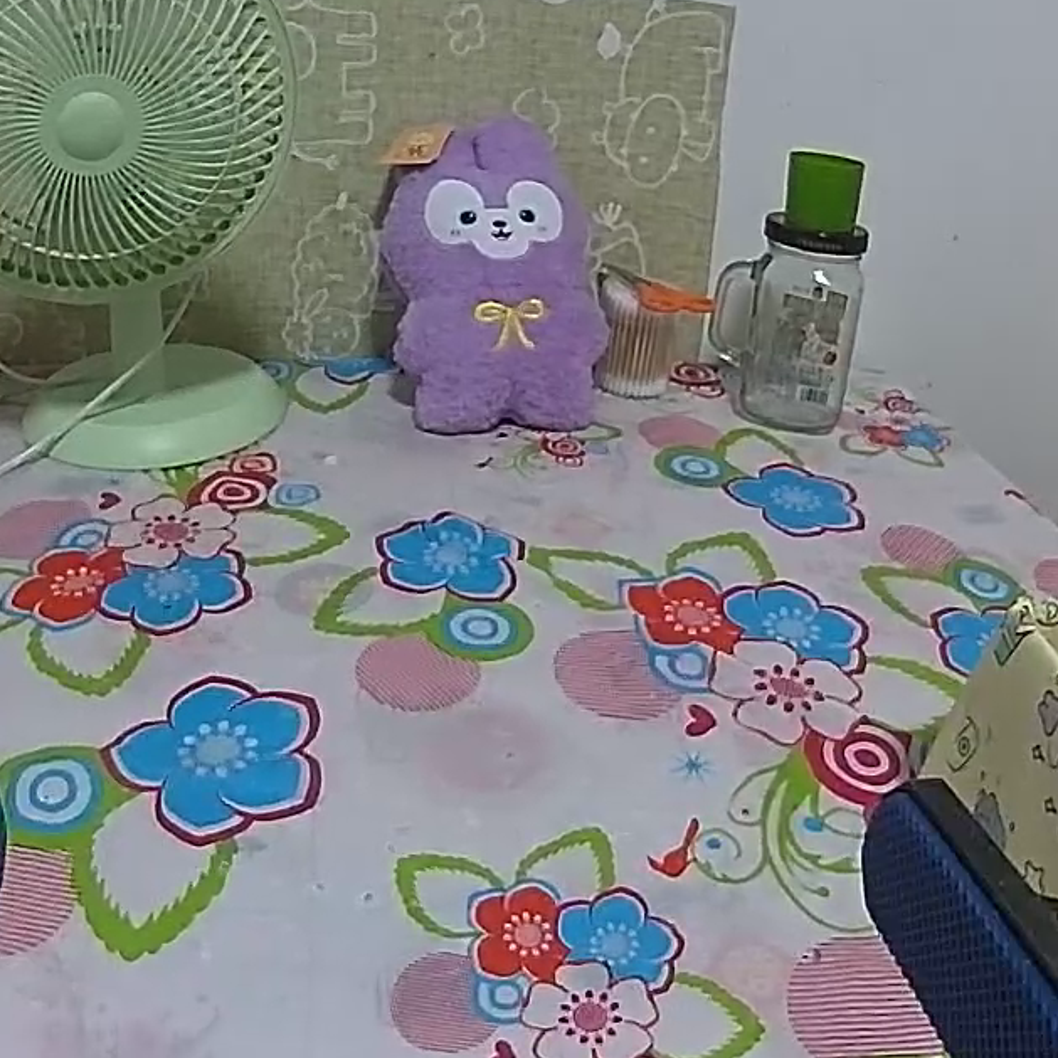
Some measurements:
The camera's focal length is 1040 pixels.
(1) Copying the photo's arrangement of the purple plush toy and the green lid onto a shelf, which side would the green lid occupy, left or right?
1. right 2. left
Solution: 1.
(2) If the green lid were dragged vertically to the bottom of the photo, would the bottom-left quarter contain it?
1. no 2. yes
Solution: 1.
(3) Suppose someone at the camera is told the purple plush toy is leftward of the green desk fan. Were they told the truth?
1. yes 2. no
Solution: 2.
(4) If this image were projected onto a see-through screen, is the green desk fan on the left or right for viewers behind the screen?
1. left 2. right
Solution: 2.
